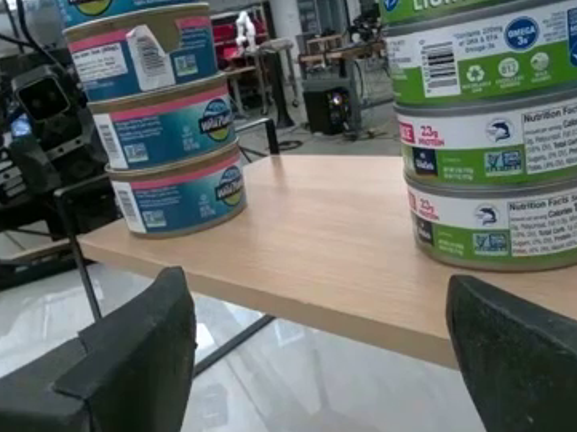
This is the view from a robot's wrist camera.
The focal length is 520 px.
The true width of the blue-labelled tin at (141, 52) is 40 mm.
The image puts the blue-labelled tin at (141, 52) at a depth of 276 mm.
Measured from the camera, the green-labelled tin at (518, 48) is 165 mm away.
